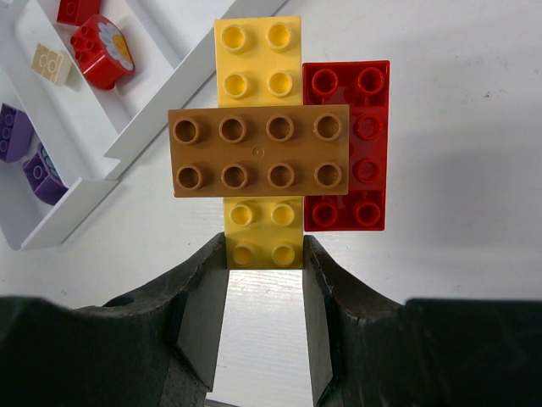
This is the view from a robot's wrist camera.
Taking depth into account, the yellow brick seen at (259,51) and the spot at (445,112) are 17 cm apart.
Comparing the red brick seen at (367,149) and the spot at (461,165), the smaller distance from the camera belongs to the red brick seen at (367,149).
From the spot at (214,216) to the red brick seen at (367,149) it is 20 cm.
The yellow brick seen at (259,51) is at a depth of 12 cm.
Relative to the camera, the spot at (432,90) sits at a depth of 23 cm.
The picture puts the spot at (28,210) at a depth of 39 cm.
